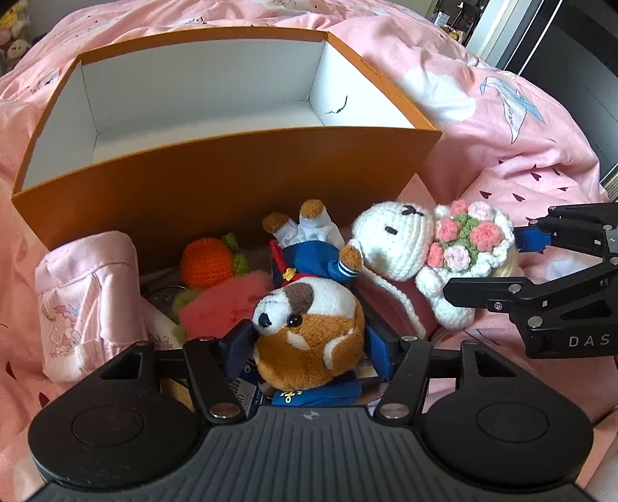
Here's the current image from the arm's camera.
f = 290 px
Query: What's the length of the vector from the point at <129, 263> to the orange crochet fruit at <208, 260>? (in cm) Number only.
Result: 5.9
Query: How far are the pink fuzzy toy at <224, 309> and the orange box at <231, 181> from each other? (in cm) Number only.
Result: 7.7
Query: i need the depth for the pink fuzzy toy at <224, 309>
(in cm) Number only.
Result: 17.0
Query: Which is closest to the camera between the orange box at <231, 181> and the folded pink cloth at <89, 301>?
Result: folded pink cloth
